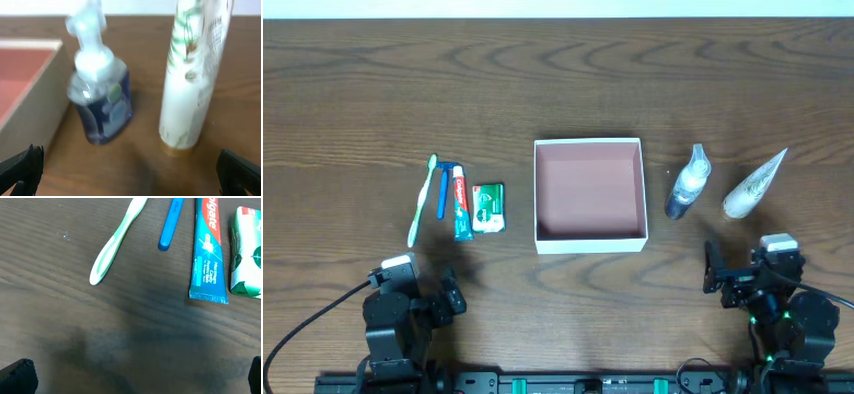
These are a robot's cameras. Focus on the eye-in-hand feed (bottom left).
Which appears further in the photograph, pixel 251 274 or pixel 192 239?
pixel 192 239

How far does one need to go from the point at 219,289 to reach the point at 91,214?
0.458 feet

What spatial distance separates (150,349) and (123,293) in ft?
0.167

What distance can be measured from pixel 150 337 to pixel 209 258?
86 millimetres

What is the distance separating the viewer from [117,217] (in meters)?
0.223

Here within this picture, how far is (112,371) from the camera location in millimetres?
165

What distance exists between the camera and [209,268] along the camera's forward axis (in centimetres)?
19.1

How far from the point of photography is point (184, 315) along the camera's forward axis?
187mm

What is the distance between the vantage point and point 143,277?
198mm

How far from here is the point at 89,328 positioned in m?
0.176

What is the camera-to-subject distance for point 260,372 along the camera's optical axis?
8.6cm

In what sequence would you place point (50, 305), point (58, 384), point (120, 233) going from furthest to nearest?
point (120, 233), point (50, 305), point (58, 384)

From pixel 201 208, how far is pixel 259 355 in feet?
0.465

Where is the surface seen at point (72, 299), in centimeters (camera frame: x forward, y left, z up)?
(18.5, 4.7, -0.3)

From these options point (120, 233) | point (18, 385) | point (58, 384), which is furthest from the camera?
point (120, 233)

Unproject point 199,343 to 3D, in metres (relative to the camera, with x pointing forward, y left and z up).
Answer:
(0.178, -0.055, -0.037)

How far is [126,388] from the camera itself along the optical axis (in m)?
0.161

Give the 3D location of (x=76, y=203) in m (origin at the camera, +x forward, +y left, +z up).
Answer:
(0.225, 0.054, 0.093)

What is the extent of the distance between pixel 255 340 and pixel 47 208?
22.6cm

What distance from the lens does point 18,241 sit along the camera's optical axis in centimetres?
20.3

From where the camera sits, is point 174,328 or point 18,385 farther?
point 174,328

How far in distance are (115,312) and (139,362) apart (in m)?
0.043

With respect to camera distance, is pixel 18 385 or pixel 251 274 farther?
pixel 251 274
